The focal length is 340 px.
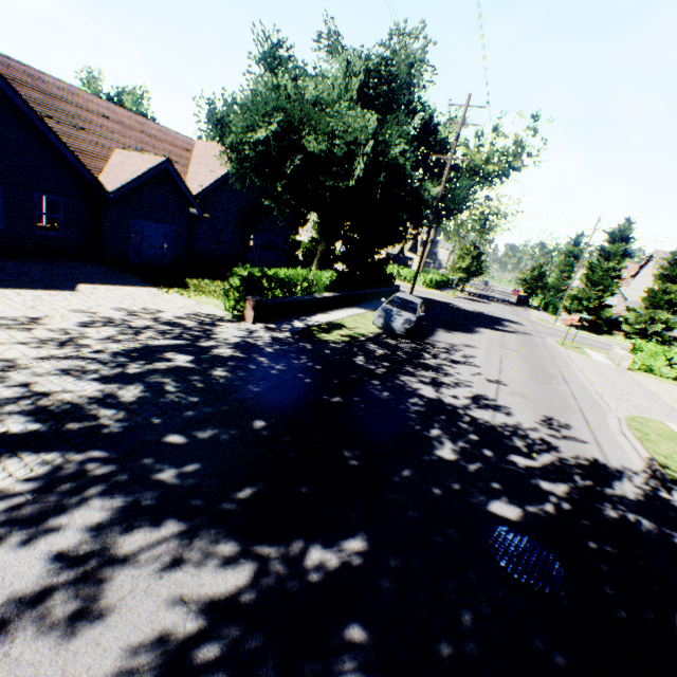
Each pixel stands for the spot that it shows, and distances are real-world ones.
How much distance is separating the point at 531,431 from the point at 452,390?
2347 millimetres

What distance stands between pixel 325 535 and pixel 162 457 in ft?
8.64

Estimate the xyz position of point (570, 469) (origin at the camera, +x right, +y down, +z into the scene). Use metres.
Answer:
(5.20, 2.93, 7.58)

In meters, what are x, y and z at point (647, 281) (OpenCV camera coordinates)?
(46.07, -8.43, 50.41)

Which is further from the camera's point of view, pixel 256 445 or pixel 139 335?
pixel 139 335

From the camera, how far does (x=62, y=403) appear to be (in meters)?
5.57

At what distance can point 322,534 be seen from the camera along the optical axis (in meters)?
4.38

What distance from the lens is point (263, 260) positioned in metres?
25.9

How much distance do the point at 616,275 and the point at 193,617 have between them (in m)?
45.6

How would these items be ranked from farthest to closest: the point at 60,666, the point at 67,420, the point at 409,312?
the point at 409,312
the point at 67,420
the point at 60,666

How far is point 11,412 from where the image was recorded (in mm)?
5109

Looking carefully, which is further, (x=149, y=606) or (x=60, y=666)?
(x=149, y=606)

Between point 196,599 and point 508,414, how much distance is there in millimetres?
9039

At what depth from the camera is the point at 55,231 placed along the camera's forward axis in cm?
2112

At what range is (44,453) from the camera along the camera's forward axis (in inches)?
180

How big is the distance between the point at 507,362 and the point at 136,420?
1513 cm

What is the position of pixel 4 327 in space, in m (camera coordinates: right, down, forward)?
(-7.63, -0.25, 7.74)

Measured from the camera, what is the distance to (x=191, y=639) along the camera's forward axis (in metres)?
3.01

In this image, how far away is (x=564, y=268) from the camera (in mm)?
63500

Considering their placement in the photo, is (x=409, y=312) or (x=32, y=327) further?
(x=409, y=312)

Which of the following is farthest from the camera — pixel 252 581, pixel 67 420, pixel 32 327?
pixel 32 327

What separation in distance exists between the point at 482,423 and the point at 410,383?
2.32 m

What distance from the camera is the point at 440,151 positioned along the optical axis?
902 inches
